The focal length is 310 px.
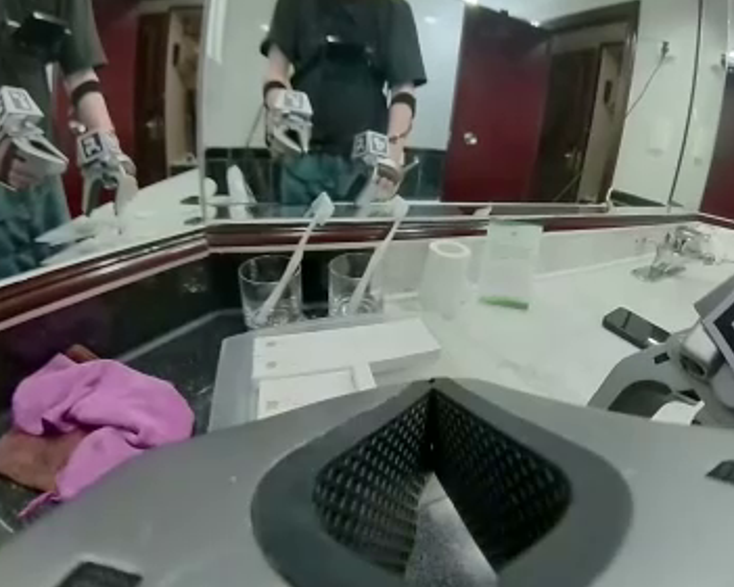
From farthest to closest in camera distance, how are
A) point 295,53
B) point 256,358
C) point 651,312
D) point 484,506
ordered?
point 295,53, point 651,312, point 256,358, point 484,506

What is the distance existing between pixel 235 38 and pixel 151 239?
5.050 ft

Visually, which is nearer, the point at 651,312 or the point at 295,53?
the point at 651,312

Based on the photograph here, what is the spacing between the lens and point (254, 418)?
10.57 inches

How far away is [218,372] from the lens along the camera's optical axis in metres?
0.322

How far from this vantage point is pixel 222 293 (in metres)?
0.448

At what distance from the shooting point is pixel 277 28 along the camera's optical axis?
74.7 cm

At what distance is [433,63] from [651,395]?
2068mm

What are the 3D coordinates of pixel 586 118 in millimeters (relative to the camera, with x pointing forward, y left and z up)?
(1441, -1348, 1052)

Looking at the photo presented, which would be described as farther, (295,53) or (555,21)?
(555,21)

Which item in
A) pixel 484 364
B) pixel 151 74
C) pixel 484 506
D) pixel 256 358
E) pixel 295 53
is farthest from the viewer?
pixel 151 74

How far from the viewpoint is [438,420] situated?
0.106 metres

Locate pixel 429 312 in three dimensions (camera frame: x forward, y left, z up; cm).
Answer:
(48.1, -9.4, -3.0)

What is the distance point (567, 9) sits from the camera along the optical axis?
1.201 m

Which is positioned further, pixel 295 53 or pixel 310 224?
pixel 295 53

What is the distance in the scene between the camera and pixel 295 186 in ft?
3.387

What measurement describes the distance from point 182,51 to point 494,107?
231.7 cm

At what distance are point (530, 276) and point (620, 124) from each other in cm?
150.0

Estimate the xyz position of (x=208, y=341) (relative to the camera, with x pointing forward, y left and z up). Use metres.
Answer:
(0.412, 0.206, -0.067)

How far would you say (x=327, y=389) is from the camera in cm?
29.0

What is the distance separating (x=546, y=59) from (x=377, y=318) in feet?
7.615

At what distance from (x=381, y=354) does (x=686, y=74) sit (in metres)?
1.767

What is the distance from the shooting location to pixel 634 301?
0.506m
